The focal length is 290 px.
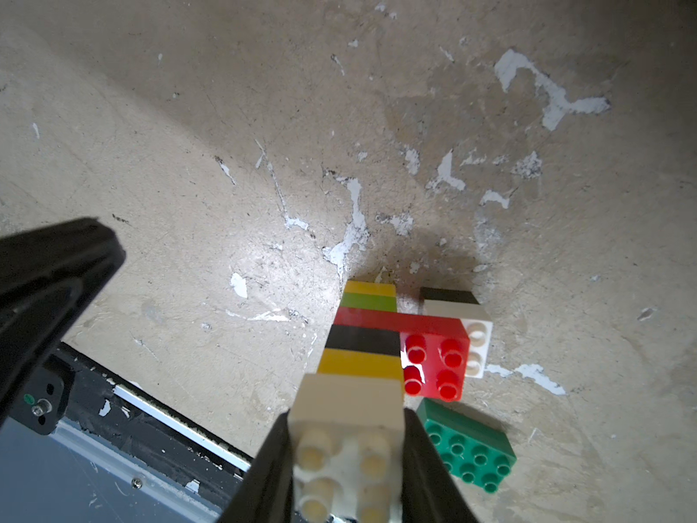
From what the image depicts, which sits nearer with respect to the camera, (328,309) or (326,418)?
(326,418)

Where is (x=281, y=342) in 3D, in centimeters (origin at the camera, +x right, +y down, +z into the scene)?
(-4.9, 5.5, 21.3)

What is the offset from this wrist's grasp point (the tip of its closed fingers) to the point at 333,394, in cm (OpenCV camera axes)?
(-0.3, -1.3, -0.7)

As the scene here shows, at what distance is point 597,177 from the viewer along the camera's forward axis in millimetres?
163

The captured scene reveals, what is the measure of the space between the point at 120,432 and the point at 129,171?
212mm

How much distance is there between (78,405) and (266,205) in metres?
0.24

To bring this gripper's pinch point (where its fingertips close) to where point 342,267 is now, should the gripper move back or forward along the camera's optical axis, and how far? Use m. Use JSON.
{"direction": "forward", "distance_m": 0.097}

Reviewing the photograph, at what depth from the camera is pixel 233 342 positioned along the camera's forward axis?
0.713ft

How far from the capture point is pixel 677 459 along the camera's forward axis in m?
0.20

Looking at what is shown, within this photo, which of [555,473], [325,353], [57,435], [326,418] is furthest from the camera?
[57,435]

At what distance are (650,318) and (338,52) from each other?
23.3 centimetres

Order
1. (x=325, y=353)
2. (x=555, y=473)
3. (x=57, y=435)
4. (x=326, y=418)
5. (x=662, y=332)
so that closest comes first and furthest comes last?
1. (x=326, y=418)
2. (x=325, y=353)
3. (x=662, y=332)
4. (x=555, y=473)
5. (x=57, y=435)

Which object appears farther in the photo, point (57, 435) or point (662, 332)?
point (57, 435)

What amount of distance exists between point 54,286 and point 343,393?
0.08 metres

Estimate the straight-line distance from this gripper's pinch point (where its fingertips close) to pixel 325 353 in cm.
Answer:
2.9

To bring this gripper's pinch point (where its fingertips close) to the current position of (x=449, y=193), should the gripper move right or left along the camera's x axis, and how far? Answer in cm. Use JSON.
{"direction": "right", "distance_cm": 6.0}

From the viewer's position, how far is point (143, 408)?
0.24 metres

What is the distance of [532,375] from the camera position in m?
0.20

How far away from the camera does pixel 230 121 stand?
0.575 ft

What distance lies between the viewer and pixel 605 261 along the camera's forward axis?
0.17 metres

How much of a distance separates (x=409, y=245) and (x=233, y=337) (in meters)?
0.14

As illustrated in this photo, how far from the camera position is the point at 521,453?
216 mm

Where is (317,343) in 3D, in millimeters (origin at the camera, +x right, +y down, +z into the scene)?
(-23, 54, 209)

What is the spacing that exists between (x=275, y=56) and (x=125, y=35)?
9.2 cm

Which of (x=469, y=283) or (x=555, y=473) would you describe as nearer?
(x=469, y=283)

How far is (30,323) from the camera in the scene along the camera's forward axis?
0.07 m

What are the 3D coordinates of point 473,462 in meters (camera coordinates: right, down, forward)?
(0.081, 0.122, 0.194)
